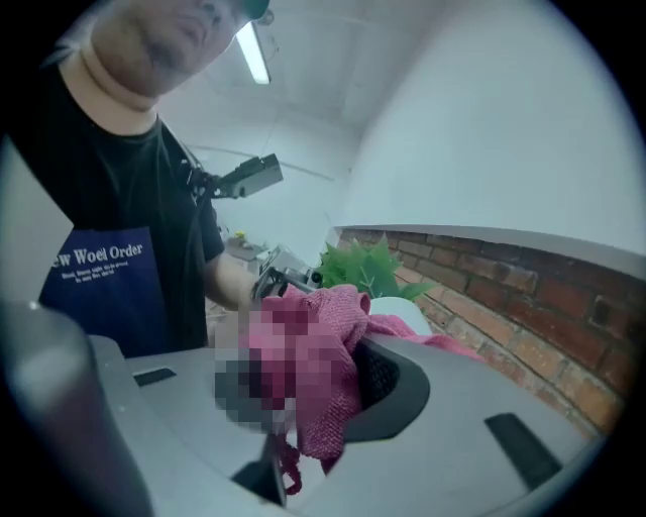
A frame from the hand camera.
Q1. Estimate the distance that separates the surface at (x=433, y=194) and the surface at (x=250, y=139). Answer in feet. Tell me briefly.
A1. About 9.8 feet apart.

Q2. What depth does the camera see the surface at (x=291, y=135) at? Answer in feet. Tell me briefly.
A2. 7.0 feet or so.

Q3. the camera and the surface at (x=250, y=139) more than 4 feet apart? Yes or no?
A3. Yes.

